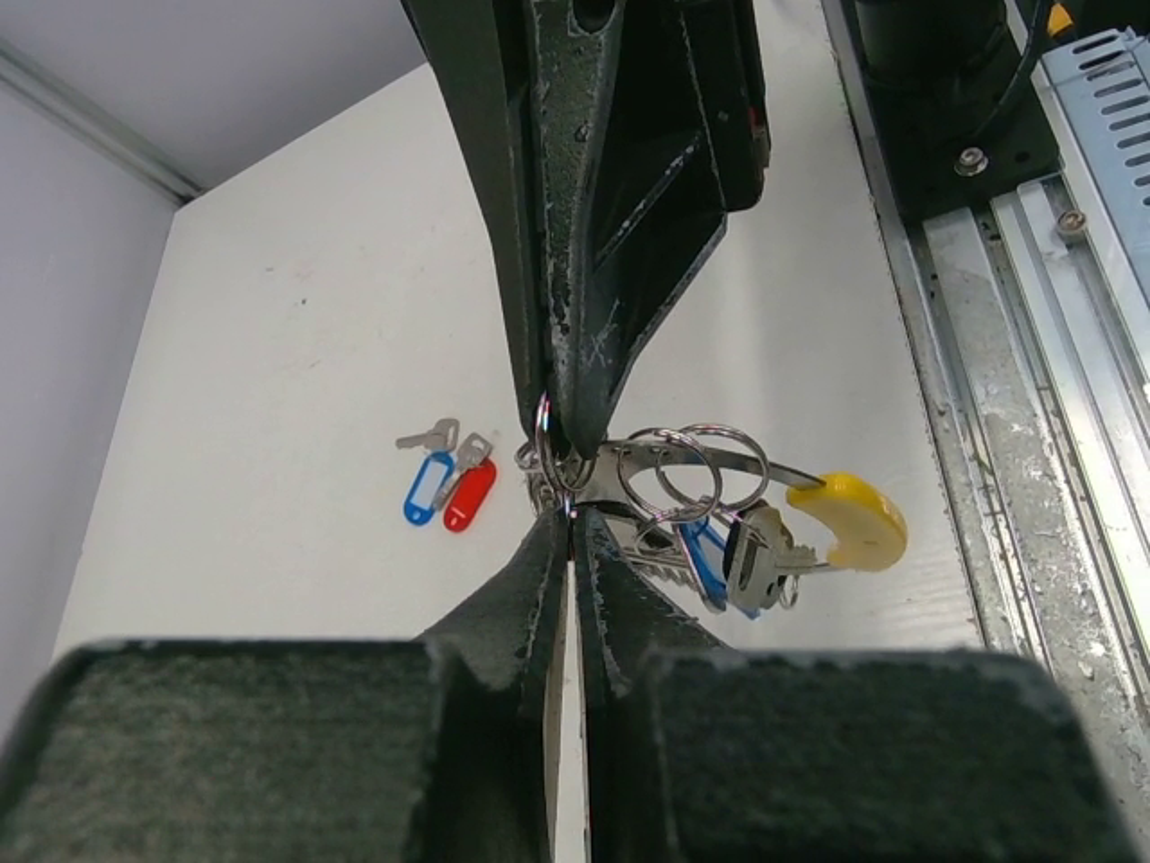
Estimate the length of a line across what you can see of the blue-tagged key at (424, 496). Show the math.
Real size ≈ 4.9 cm
Endpoints: (412, 523), (445, 452)
Size in the image = sqrt((445 - 412)^2 + (523 - 452)^2) = 78 px
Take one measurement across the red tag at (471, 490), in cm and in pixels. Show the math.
Real size ≈ 4.8 cm
Endpoints: (449, 529), (489, 459)
Size in the image = sqrt((489 - 449)^2 + (529 - 459)^2) = 81 px
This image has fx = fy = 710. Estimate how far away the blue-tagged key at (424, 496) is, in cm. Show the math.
Distance from the camera = focal length * real size / size in the image = 710 * 4.9 / 78 = 44.6 cm
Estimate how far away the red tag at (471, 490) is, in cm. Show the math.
Distance from the camera = focal length * real size / size in the image = 710 * 4.8 / 81 = 42.1 cm
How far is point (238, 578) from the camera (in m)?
0.511
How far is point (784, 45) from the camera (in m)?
0.432
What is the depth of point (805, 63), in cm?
41.8
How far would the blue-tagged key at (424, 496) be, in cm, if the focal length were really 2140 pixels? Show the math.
Distance from the camera = focal length * real size / size in the image = 2140 * 4.9 / 78 = 134.4 cm
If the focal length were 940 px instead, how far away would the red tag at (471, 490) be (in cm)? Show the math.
Distance from the camera = focal length * real size / size in the image = 940 * 4.8 / 81 = 55.7 cm
